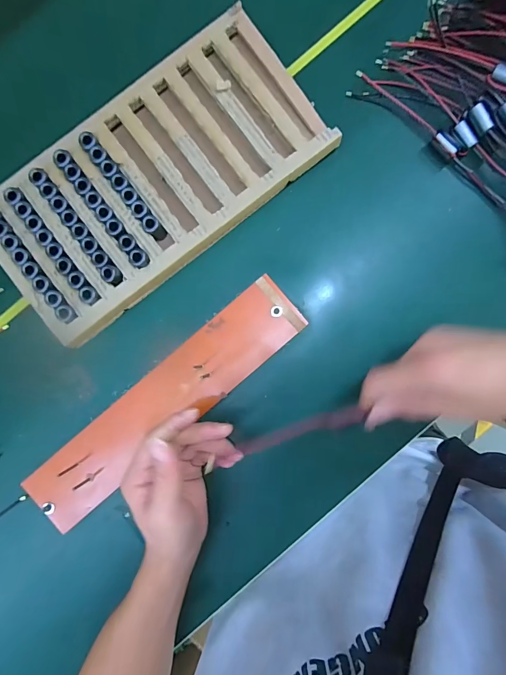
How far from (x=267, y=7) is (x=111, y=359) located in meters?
0.42

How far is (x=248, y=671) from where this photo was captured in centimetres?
24.5

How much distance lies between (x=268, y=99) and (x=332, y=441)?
0.37 m

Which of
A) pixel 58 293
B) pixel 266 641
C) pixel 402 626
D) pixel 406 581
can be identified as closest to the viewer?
pixel 402 626

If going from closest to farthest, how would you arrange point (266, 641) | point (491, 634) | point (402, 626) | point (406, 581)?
point (491, 634) < point (402, 626) < point (406, 581) < point (266, 641)

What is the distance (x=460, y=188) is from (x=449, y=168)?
0.084 feet

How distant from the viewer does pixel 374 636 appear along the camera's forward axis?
211mm

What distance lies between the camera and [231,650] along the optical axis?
0.28 metres

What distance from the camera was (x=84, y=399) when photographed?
389 millimetres

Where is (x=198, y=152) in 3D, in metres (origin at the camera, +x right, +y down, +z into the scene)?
(-0.056, -0.191, 0.375)

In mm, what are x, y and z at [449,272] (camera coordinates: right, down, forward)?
(228, -74, 394)

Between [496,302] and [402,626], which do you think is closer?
[402,626]

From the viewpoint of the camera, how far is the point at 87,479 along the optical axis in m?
0.37

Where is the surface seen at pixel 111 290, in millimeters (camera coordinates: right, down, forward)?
(-144, -47, 365)

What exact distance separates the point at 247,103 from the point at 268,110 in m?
0.03

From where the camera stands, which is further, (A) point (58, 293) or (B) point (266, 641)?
(A) point (58, 293)

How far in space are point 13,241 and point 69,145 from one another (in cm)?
11.3

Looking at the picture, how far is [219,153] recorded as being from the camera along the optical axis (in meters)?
0.37

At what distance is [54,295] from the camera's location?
36.1cm

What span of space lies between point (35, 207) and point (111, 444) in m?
0.26

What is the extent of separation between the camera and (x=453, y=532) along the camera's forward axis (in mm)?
263

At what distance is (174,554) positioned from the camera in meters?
0.30
